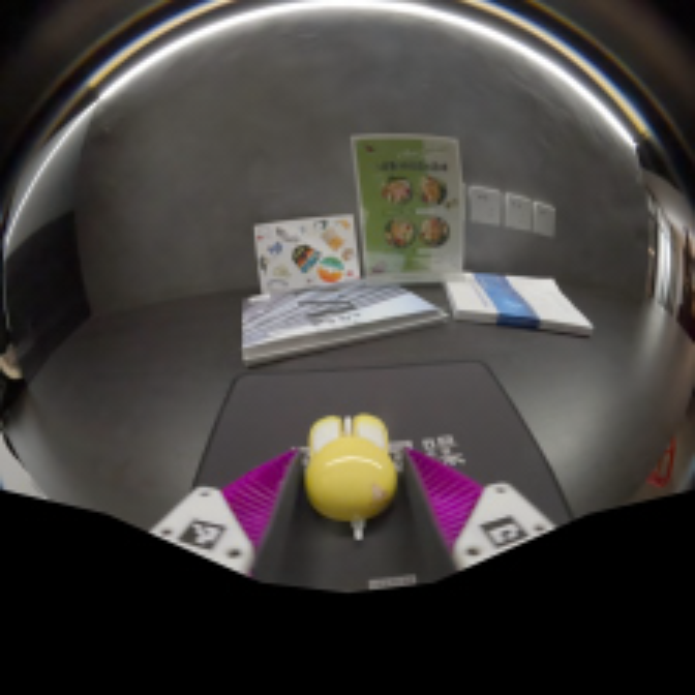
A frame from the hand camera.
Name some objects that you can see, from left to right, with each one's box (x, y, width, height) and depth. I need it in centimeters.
- black mouse pad: [195, 363, 376, 227]; 23.8 cm
- white book: [242, 279, 205, 87]; 39.3 cm
- white sticker-covered card: [254, 214, 106, 81]; 54.2 cm
- green menu sign: [351, 137, 111, 145]; 47.3 cm
- white book: [444, 273, 149, 62]; 42.5 cm
- white wall socket: [469, 186, 34, 40]; 51.6 cm
- white wall socket: [506, 192, 28, 41]; 51.6 cm
- white wall socket: [534, 202, 21, 34]; 52.2 cm

